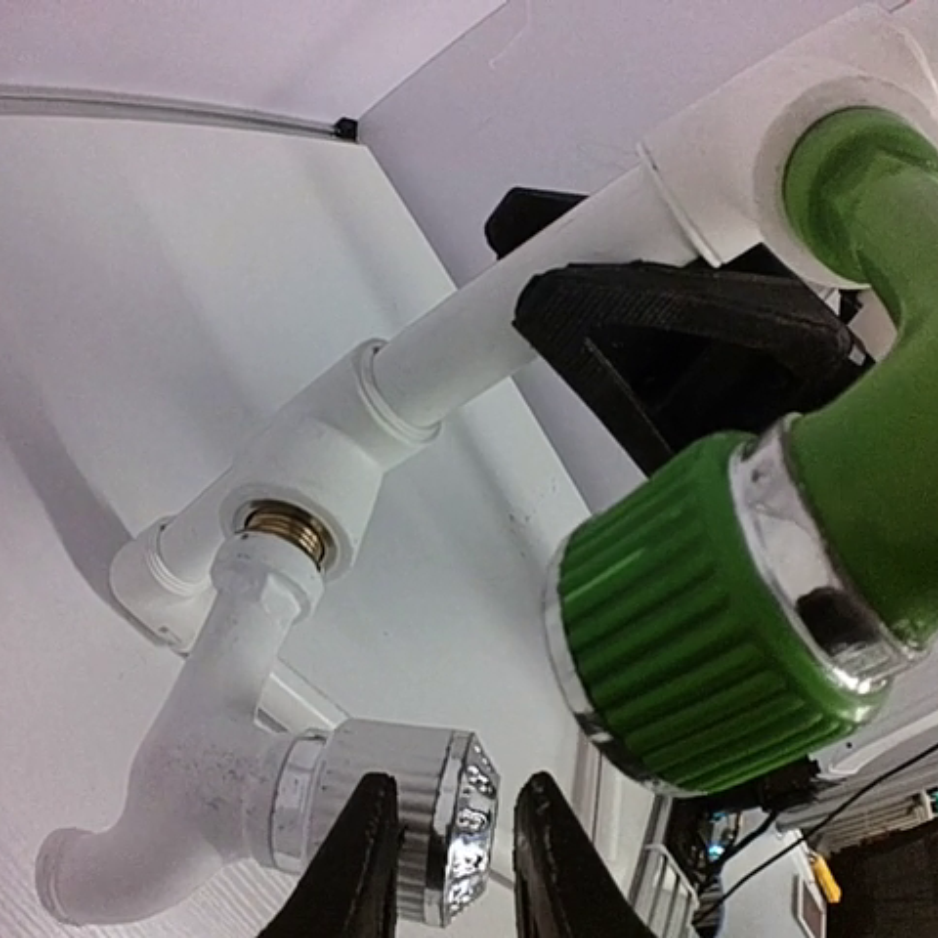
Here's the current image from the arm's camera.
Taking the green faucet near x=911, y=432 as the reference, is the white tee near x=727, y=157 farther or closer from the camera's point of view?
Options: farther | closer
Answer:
farther
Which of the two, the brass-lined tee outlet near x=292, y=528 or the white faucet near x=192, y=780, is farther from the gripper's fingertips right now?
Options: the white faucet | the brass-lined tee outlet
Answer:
the brass-lined tee outlet
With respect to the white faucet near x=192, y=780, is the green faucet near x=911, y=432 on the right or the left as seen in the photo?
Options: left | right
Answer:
right
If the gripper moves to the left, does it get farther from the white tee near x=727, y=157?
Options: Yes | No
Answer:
Yes
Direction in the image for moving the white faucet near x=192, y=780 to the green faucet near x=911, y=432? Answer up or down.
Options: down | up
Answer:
up
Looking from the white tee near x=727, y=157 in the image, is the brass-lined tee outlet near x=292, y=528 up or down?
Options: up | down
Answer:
down
